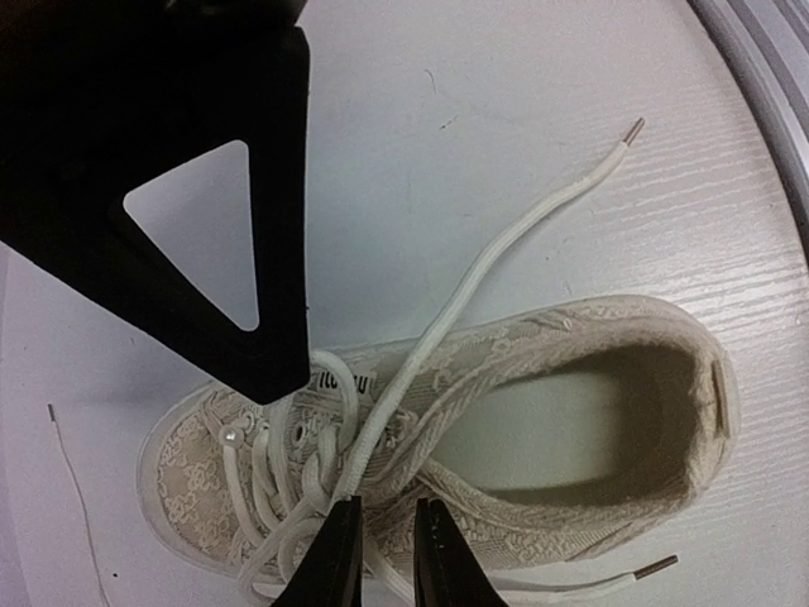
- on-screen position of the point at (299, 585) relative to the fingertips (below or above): below
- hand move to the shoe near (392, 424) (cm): left: 0.1, then up: 1.3, then forward: 1.8
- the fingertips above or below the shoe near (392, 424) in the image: below
